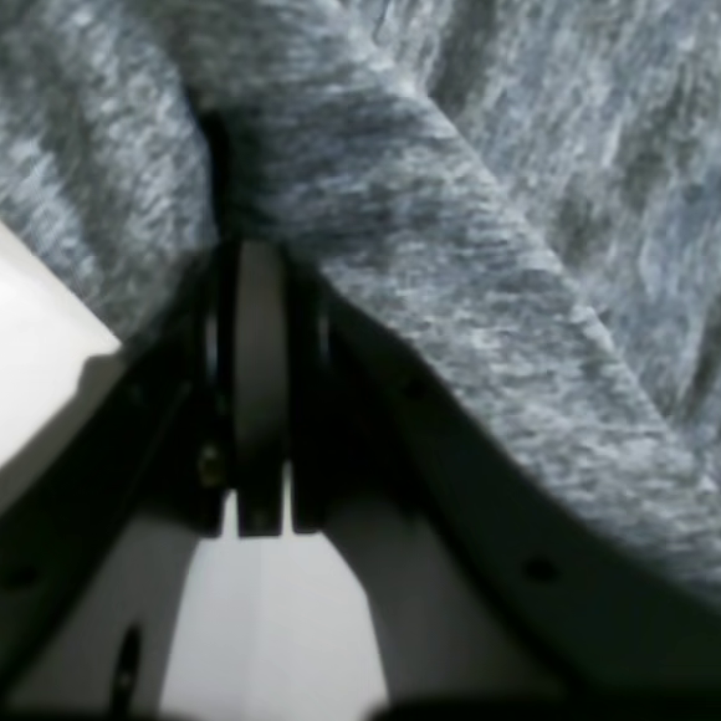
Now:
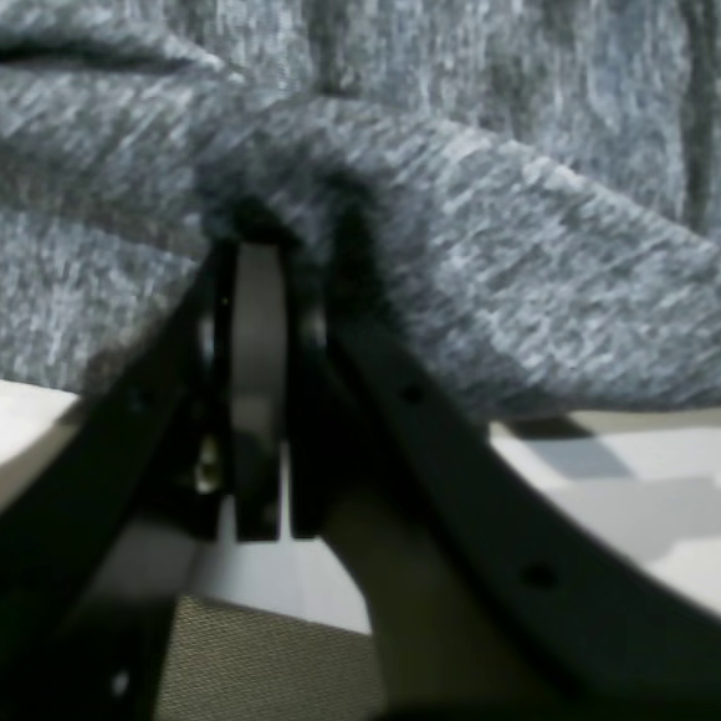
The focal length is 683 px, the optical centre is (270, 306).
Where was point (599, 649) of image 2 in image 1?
on the gripper
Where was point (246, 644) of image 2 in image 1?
out of view
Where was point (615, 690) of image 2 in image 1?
on the gripper
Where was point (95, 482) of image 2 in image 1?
on the gripper
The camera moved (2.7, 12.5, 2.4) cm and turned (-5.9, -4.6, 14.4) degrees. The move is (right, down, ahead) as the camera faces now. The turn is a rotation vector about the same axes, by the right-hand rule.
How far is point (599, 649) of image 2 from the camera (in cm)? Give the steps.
Same point in image 1: it moves with the camera, so can't triangulate
Estimated depth ≈ 4.9 cm
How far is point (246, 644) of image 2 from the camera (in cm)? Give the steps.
Same point in image 1: out of view, so can't triangulate
Estimated depth ≈ 92.8 cm
